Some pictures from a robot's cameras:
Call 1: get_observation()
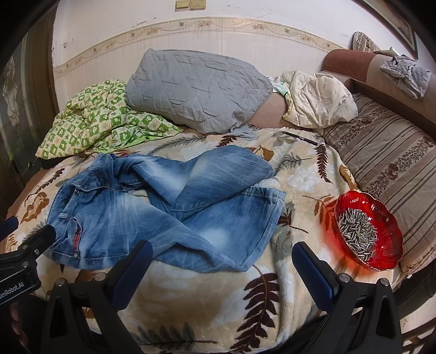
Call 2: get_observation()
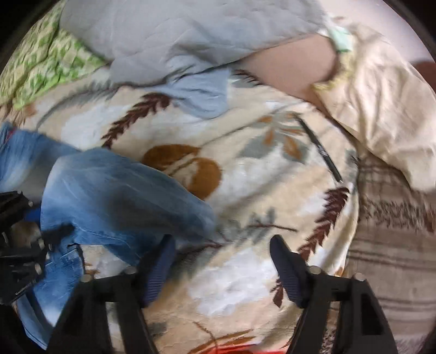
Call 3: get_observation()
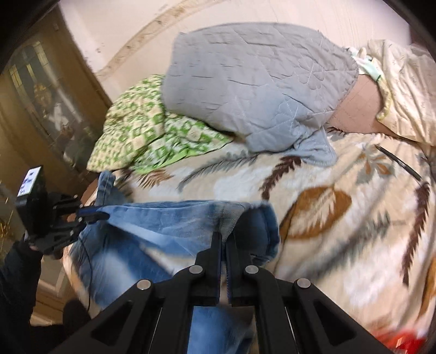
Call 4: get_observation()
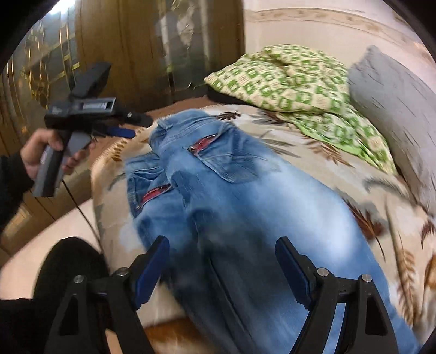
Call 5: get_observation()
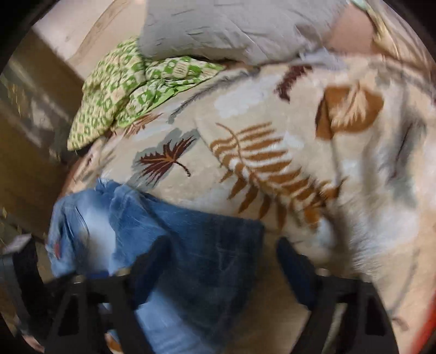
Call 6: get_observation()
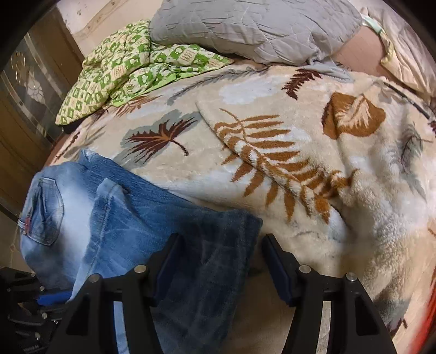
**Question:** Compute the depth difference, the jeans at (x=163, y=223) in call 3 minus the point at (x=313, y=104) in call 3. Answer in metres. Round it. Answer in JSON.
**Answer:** {"result_m": -0.12}

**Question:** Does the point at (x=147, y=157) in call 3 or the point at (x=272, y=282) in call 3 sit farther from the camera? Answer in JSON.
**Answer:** {"result": "point at (x=147, y=157) in call 3"}

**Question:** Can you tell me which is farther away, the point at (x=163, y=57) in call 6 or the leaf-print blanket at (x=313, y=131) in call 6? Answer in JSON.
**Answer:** {"result": "point at (x=163, y=57) in call 6"}

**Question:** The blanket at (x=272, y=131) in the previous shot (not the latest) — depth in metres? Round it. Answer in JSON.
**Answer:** {"result_m": 0.19}

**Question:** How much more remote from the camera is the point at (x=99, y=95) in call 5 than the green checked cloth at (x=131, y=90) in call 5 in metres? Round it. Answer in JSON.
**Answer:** {"result_m": 0.06}

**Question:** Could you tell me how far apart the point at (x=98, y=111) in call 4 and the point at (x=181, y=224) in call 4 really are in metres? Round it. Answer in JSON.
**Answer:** {"result_m": 0.16}

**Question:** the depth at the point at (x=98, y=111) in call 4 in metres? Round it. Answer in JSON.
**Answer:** {"result_m": 0.14}

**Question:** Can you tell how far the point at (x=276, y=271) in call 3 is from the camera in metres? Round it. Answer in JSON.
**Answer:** {"result_m": 0.20}

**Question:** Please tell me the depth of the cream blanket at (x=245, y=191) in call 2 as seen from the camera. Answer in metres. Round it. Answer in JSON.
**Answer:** {"result_m": 0.22}

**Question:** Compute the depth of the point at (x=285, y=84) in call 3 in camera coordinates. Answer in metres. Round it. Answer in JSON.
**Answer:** {"result_m": 0.27}

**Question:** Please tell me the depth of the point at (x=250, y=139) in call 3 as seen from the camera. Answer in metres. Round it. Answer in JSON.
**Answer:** {"result_m": 0.35}

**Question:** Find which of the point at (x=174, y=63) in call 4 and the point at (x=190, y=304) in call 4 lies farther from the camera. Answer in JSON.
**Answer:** {"result": "point at (x=174, y=63) in call 4"}

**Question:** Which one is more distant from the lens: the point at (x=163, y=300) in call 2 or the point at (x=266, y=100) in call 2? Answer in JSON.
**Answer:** {"result": "point at (x=266, y=100) in call 2"}

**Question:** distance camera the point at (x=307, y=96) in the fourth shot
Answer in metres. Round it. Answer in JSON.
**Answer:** {"result_m": 0.34}

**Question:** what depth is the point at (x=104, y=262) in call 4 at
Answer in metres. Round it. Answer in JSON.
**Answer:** {"result_m": 0.17}

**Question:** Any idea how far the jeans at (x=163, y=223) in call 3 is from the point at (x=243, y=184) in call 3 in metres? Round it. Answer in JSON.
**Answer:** {"result_m": 0.22}

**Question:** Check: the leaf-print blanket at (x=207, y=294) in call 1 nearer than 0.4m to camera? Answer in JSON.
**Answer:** {"result": true}

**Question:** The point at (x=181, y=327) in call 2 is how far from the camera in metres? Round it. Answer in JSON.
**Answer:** {"result_m": 0.16}

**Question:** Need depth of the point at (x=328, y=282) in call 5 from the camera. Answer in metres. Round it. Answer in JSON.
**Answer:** {"result_m": 0.06}

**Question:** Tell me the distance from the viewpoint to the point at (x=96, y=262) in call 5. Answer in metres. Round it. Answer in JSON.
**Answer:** {"result_m": 0.18}

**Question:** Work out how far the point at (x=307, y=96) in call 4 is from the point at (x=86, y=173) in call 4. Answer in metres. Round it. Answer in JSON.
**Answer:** {"result_m": 1.17}

